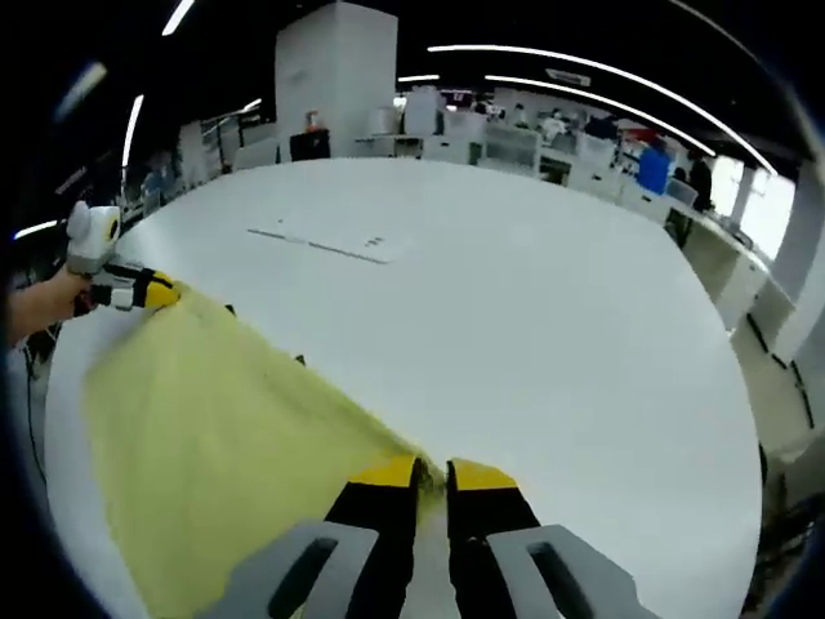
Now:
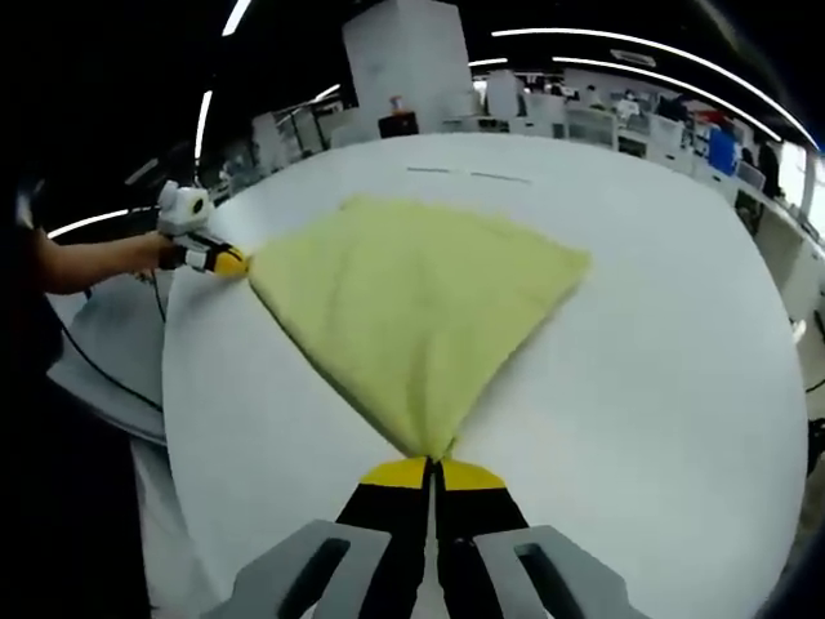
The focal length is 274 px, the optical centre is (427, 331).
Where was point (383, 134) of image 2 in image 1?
[292, 155]
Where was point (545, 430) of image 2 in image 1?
out of view
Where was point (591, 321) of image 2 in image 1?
out of view
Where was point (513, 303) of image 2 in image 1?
out of view
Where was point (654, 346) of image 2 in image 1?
out of view
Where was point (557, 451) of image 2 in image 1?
out of view
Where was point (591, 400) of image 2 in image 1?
out of view
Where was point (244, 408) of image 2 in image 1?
out of view
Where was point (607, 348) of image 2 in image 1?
out of view
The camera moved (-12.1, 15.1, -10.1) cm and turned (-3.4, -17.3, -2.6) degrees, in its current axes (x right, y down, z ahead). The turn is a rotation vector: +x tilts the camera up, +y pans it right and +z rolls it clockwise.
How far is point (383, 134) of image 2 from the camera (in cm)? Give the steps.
Match in image 1: (292, 155)
Lens distortion: too large to triangulate
Estimated depth ≈ 234.5 cm
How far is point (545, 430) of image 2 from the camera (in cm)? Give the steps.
Match in image 1: out of view, so can't triangulate
Estimated depth ≈ 11.6 cm
